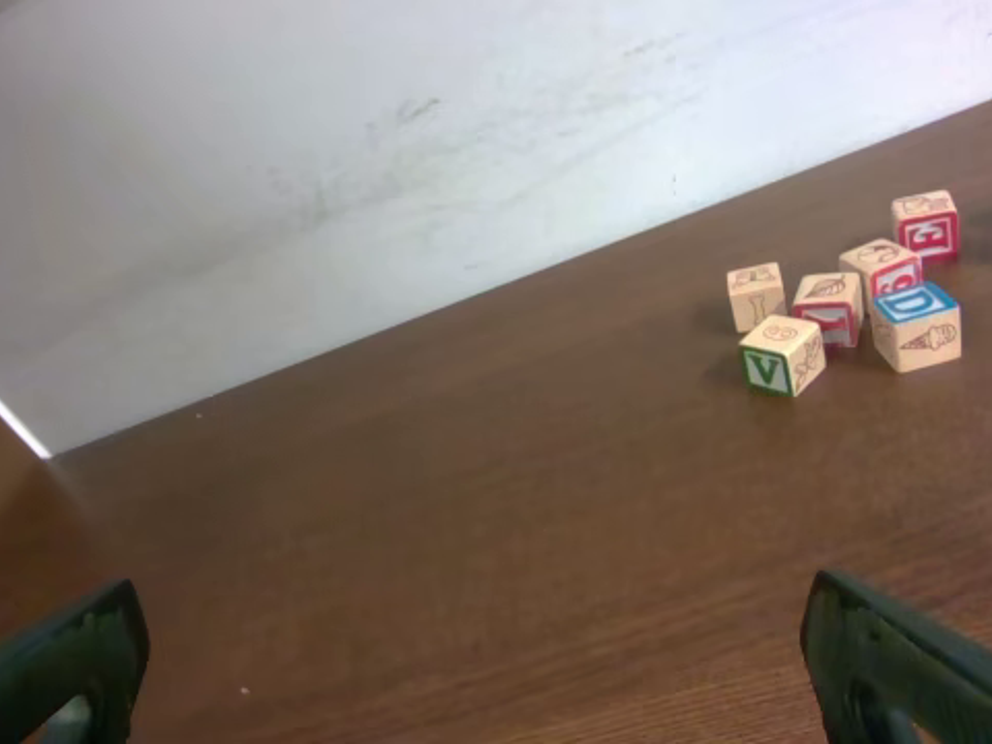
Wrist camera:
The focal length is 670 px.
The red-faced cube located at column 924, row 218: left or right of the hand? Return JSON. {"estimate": "right"}
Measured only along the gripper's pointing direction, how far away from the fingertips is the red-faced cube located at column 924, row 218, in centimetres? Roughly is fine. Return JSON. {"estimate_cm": 32}
